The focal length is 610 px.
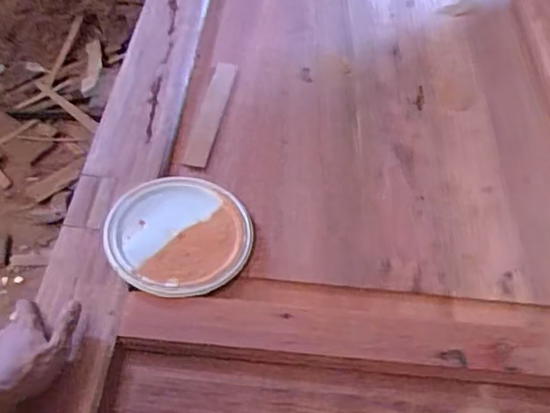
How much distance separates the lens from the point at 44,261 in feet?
6.02

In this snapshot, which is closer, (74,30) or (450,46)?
(450,46)

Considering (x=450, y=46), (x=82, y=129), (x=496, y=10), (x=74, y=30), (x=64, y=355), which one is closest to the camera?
(x=64, y=355)

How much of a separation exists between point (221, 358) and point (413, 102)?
1.760 ft

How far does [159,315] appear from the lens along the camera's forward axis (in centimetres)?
69.7

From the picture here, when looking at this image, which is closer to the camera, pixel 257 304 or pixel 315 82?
pixel 257 304

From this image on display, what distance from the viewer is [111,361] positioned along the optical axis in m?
0.66

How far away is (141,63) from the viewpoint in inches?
38.76

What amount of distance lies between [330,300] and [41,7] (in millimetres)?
2152

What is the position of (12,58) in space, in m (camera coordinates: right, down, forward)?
(-1.044, -0.591, 2.412)

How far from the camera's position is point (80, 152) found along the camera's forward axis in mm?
2126

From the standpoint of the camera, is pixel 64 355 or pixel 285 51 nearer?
pixel 64 355

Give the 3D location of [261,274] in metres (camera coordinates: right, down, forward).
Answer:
(-0.017, 0.084, 0.751)

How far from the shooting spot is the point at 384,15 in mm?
1201

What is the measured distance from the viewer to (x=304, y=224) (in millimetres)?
805

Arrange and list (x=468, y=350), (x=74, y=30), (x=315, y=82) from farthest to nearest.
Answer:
(x=74, y=30)
(x=315, y=82)
(x=468, y=350)

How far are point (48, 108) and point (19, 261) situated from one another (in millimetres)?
652

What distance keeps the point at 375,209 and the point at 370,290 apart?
132 mm

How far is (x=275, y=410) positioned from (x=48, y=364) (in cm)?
23.6

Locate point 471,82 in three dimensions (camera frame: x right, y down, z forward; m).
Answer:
(0.327, -0.207, 1.023)

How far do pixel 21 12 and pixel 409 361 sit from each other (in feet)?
7.63

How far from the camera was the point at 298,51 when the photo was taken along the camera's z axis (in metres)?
1.07

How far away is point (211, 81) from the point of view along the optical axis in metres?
1.01
